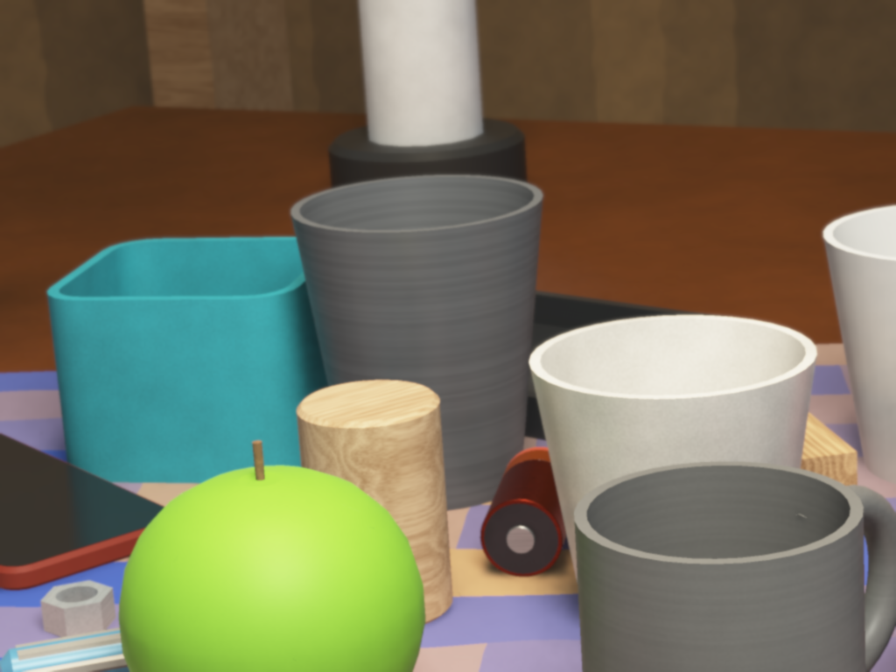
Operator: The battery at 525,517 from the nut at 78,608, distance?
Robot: About 5.5 inches.
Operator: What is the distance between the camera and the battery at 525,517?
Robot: About 27.3 inches.
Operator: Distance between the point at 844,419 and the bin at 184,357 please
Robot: About 9.6 inches.
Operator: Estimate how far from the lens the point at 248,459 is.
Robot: About 31.4 inches.
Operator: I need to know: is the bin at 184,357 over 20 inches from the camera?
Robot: Yes.
